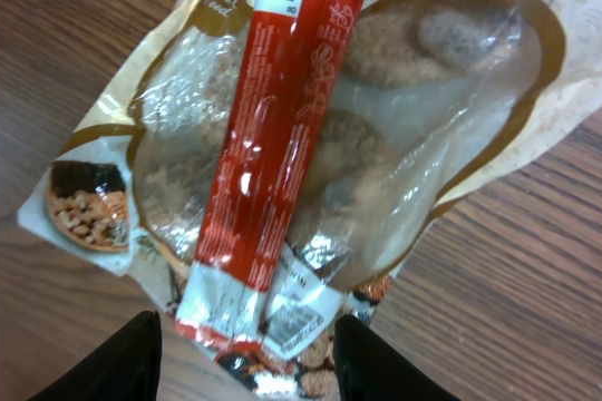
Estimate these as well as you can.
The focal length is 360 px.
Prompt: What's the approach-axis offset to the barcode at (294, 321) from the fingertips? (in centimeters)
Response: 3 cm.

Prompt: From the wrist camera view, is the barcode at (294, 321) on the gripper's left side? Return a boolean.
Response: False

